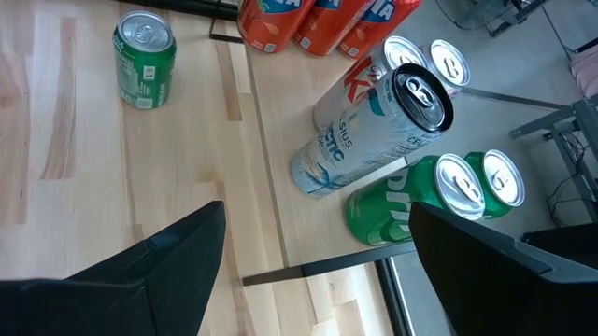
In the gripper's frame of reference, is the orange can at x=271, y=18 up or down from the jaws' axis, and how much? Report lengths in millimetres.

up: 87 mm

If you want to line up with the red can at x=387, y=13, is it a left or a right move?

right

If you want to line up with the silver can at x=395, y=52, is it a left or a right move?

right

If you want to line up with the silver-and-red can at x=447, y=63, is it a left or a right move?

right

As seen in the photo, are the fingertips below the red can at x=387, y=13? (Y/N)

Y

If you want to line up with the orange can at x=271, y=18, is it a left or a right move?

left

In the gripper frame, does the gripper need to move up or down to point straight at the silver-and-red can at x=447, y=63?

up

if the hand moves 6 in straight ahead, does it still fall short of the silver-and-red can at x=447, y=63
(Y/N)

Y

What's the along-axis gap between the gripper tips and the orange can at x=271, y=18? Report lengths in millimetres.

245 mm

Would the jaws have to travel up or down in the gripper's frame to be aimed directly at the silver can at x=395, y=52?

up

